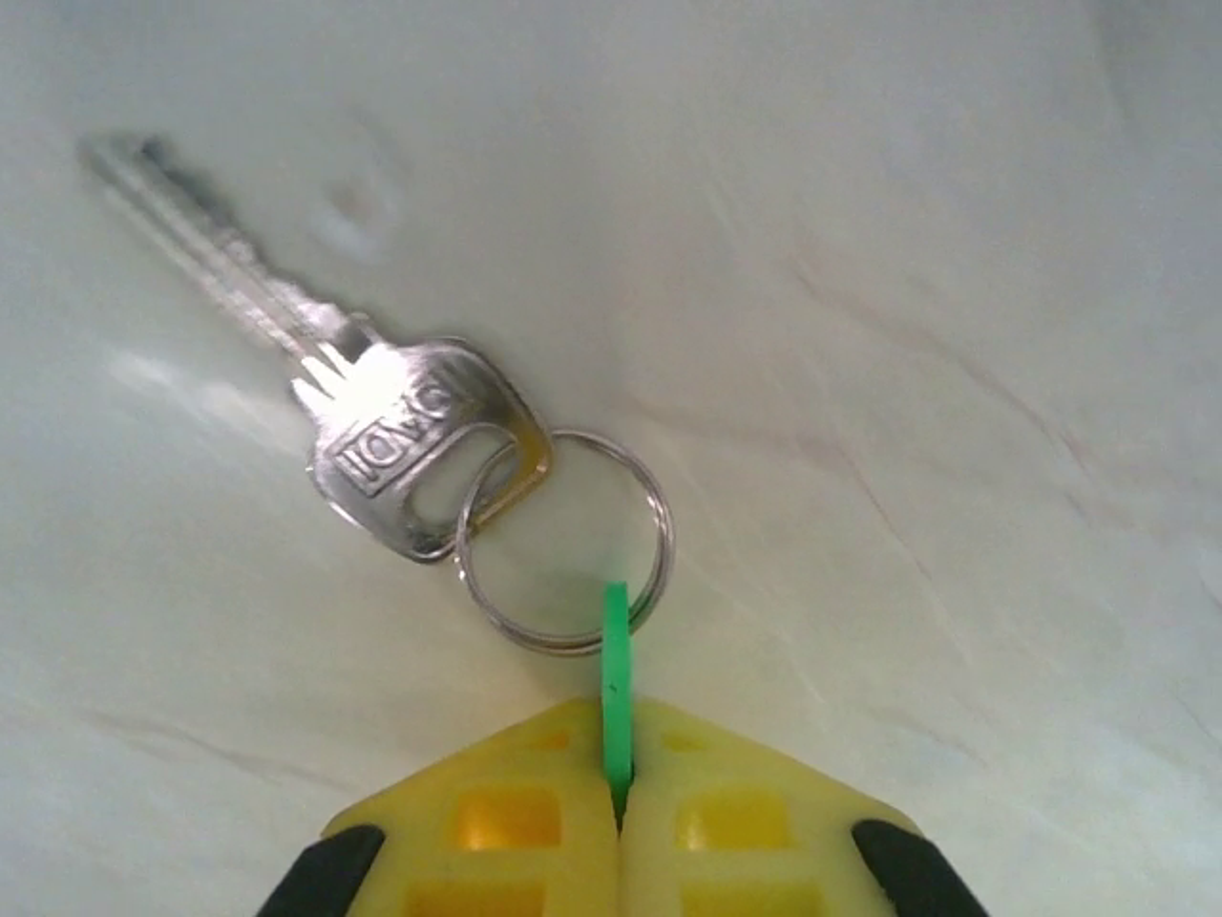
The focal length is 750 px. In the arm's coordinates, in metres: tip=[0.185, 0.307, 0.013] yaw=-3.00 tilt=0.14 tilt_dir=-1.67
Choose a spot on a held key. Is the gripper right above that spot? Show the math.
Held key: at (392, 449)
Going straight down, the gripper lands at: (613, 730)
Offset right in the image ≈ -0.024 m
Offset up in the image ≈ 0.039 m
Image right, in the arm's axes = (cos(yaw), sin(yaw)) = (cos(-3.00), sin(-3.00)) = (-0.990, -0.141)
Image up, in the arm's axes = (-sin(yaw), cos(yaw)) = (0.141, -0.990)
Move = offset right · image right + offset up · image up = -0.024 · (-0.990, -0.141) + 0.039 · (0.141, -0.990) = (0.029, -0.035) m
New position = tip + move = (0.185, 0.307) + (0.029, -0.035) = (0.214, 0.272) m
Distance to move = √(0.029² + (-0.035)²) = 0.045 m
Lined up (within 0.02 m)? 0.045 ≥ 0.02, so no
